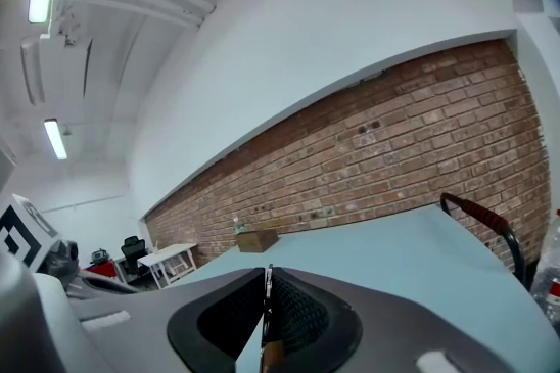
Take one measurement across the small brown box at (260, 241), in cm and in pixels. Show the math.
Physical size: about 23.0 cm
Edge pixels: (237, 244), (277, 239)
Size in pixels = sqrt((277 - 237)^2 + (244 - 239)^2) = 40 px
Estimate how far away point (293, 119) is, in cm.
81.7
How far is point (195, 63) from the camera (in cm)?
102.4
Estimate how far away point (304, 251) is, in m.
0.634
